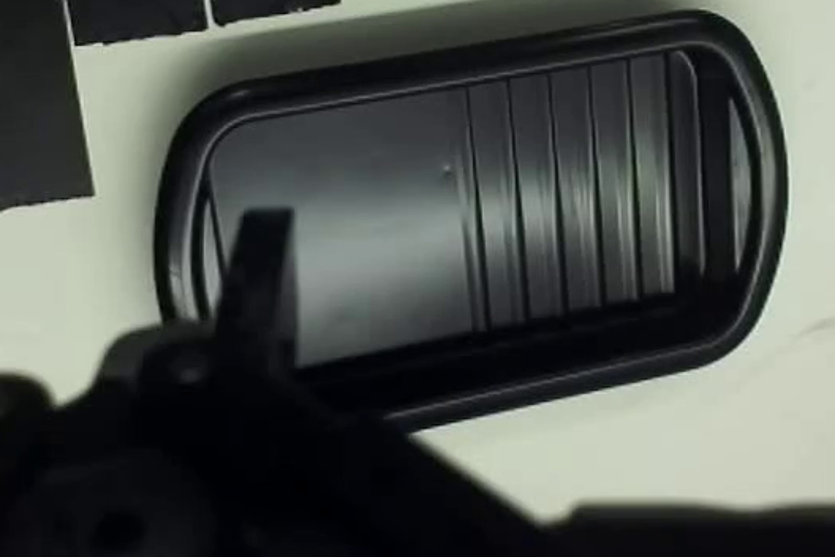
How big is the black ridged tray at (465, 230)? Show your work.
Physical span ≈ 26.3 cm
Edges: (155, 283), (786, 182)
Span in the image = sqrt((786 - 155)^2 + (283 - 182)^2) = 639 px
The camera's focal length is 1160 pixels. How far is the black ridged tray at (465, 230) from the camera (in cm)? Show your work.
Distance = focal length * physical span / span in the image = 1160 * 26.3 / 639 = 47.7 cm
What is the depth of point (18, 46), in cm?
43.3
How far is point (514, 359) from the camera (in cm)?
48.7
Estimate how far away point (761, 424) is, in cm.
54.0
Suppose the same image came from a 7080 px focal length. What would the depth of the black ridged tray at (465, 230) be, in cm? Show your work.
Distance = focal length * physical span / span in the image = 7080 * 26.3 / 639 = 291.4 cm
